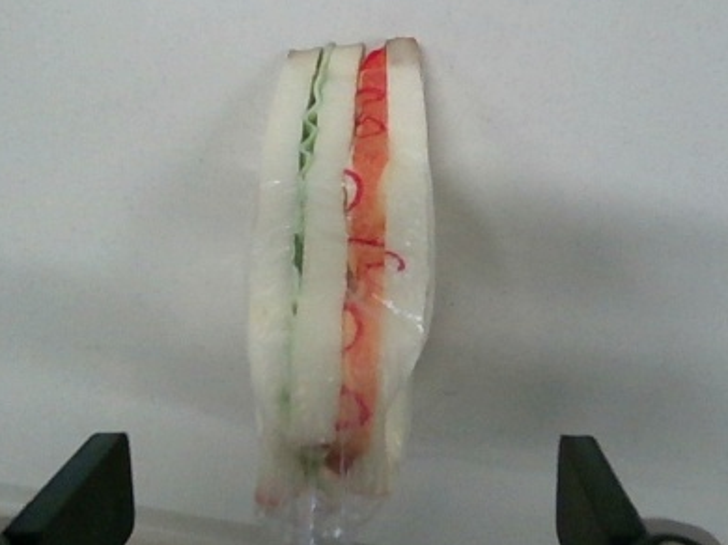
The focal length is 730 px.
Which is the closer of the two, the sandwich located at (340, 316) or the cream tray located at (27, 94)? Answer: It looks like the sandwich is nearer.
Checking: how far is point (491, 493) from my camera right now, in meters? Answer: 0.297 m, roughly.
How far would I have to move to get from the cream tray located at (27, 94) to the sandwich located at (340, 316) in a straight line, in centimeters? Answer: That's roughly 15.4 cm.
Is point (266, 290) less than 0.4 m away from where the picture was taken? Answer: Yes
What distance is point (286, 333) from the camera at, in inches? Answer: 7.6 in or so.
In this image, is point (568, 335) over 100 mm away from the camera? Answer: Yes
